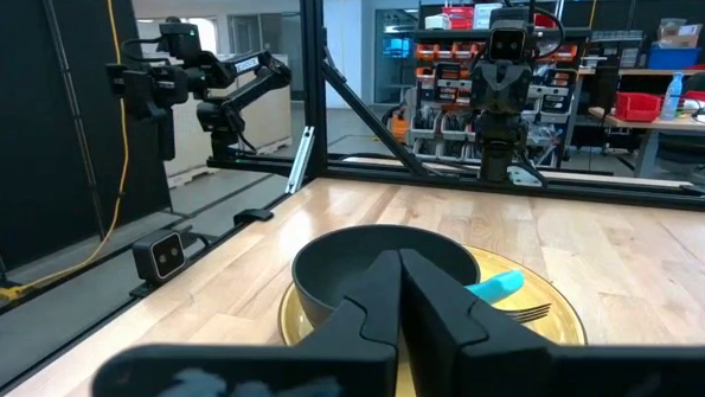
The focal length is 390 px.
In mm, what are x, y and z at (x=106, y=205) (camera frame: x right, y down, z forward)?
(-1514, 44, 2359)

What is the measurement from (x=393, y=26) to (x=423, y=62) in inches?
117.21

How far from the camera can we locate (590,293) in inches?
16.11

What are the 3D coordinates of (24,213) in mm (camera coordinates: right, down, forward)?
(-1685, 79, 1972)

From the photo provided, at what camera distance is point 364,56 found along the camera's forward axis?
5.033m

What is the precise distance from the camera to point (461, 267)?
317 millimetres

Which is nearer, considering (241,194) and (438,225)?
(438,225)

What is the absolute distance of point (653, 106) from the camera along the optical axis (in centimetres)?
197.7

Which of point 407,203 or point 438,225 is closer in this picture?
point 438,225

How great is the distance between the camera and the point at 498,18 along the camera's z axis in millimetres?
569

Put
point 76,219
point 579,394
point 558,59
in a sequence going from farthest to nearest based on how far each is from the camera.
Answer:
1. point 76,219
2. point 558,59
3. point 579,394

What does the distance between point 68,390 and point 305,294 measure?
0.672 feet

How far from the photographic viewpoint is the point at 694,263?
46.3 centimetres

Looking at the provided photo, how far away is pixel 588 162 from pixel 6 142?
13.165ft

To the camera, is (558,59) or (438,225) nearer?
(438,225)

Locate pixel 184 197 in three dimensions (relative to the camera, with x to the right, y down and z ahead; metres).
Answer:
(-1.381, -0.009, 3.156)

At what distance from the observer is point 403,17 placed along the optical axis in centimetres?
481.1

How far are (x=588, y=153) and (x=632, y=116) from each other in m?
1.771

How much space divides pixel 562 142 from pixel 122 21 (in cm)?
268.8

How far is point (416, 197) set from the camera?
0.705 meters

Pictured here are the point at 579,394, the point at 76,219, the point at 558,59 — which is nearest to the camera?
the point at 579,394

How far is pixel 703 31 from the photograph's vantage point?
11.119 ft

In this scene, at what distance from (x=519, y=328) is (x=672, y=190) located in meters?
0.823
